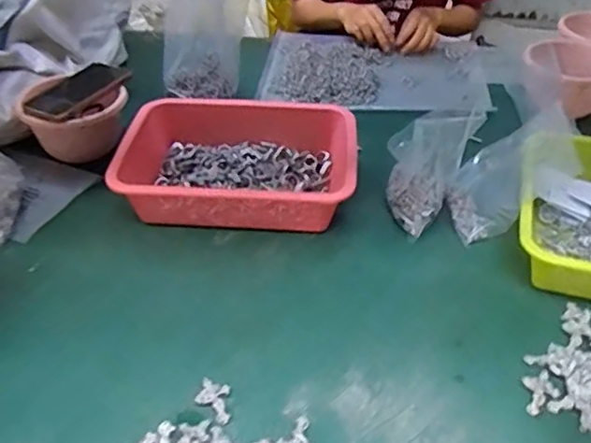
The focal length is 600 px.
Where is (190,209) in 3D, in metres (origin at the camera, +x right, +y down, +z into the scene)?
(-0.136, -0.015, 0.777)

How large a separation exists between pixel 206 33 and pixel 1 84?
316mm

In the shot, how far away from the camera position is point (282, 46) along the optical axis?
3.858 feet

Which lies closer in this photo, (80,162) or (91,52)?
(80,162)

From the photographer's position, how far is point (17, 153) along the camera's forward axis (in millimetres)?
884

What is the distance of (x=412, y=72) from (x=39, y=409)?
81.8 cm

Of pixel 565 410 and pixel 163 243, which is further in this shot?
pixel 163 243

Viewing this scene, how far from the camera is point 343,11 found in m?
1.19

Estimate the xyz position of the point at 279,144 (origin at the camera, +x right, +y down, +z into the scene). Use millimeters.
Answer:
(-24, -113, 878)

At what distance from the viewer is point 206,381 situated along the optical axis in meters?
0.58

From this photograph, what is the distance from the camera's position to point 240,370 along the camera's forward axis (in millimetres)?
605

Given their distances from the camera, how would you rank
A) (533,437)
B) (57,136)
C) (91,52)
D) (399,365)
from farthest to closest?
(91,52) → (57,136) → (399,365) → (533,437)

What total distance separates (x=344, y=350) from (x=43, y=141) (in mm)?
522

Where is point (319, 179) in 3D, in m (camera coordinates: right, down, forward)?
(0.033, -0.058, 0.841)

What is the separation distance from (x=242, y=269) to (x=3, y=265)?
28.7 centimetres

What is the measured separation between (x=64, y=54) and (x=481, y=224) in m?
0.72

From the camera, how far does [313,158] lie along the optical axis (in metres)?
0.86

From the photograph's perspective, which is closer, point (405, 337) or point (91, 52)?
point (405, 337)

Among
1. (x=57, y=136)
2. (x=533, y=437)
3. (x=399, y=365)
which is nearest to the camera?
(x=533, y=437)

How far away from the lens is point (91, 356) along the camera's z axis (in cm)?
61.4

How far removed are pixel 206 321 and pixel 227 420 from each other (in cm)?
12.1

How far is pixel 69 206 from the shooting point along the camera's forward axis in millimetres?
804

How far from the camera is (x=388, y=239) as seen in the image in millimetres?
758
